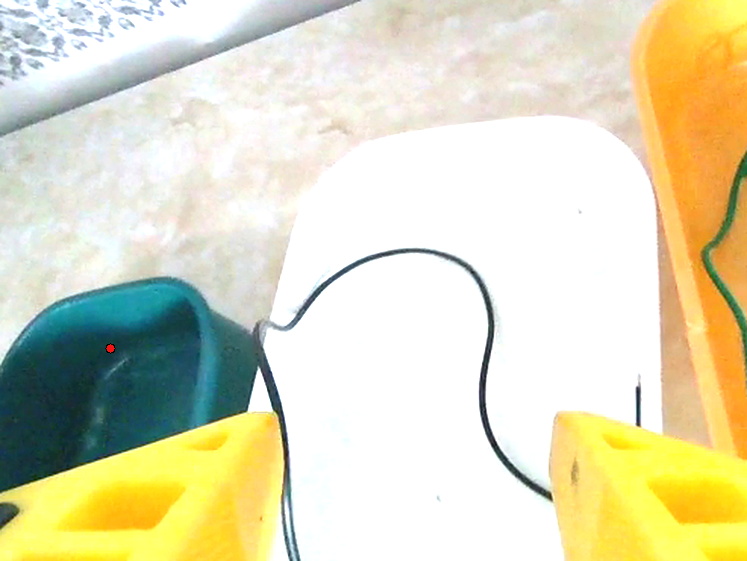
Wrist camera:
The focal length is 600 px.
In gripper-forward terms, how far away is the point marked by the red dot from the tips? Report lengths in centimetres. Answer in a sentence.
Only counting the approach direction, the point marked by the red dot is forward of the fingertip plane by 23.3cm.
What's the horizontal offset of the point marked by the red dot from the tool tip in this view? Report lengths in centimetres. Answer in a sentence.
To line the gripper up with the point marked by the red dot, it needs to move 19.1cm to the left.
